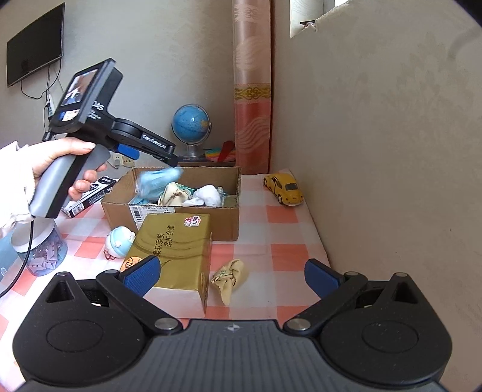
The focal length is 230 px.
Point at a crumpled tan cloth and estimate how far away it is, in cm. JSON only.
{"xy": [229, 279], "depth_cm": 25.9}
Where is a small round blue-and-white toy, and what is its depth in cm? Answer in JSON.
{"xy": [119, 241], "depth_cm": 29.0}
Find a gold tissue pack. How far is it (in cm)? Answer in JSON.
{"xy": [175, 247], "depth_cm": 25.0}
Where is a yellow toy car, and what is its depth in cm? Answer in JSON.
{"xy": [285, 188], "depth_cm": 42.6}
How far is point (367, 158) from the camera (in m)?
0.210
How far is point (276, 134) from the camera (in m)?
0.791
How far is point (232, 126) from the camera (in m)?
1.254
